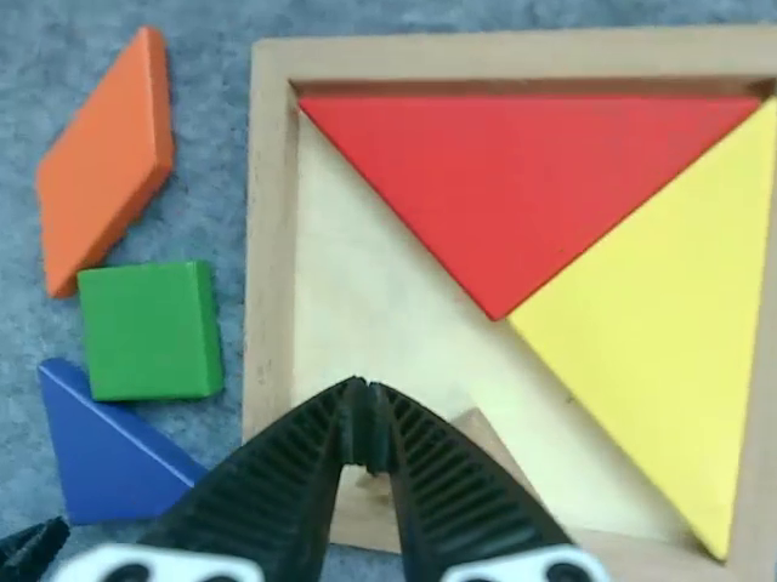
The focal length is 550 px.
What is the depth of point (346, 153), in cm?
12.3
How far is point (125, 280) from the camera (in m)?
0.14
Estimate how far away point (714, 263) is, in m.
0.11
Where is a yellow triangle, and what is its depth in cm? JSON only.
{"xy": [656, 352], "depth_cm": 11.1}
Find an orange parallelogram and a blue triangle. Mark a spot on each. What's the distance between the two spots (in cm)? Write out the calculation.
Orange parallelogram: at (108, 157), depth ≈ 13.6 cm
Blue triangle: at (111, 454), depth ≈ 14.3 cm
Difference across the image ≈ 7.6 cm
Depth difference = 14.3 - 13.6 = 0.7 cm
Total distance = √(difference across the image² + depth difference²) = √(7.6² + 0.7²) = 7.6 cm
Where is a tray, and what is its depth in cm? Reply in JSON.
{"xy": [268, 241], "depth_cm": 13.0}
